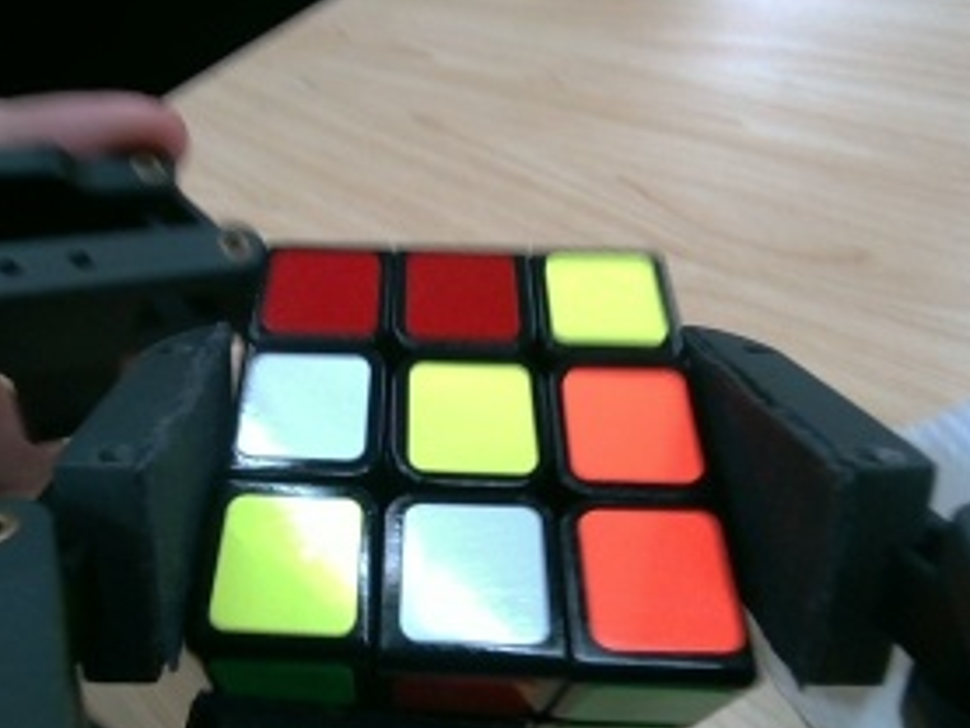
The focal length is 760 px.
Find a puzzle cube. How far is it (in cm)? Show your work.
Pixel: (474, 439)
Edges: (227, 494), (717, 500)
Apparent size = sqrt((717 - 227)^2 + (500 - 494)^2) = 490 px
True size: about 5.3 cm
Depth = focal length * true size / apparent size = 760 * 5.3 / 490 = 8.2 cm
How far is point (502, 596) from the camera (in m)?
0.074
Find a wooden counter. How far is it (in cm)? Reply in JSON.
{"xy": [772, 106], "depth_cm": 33.6}
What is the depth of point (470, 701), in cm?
7.5
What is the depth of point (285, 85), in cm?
44.6
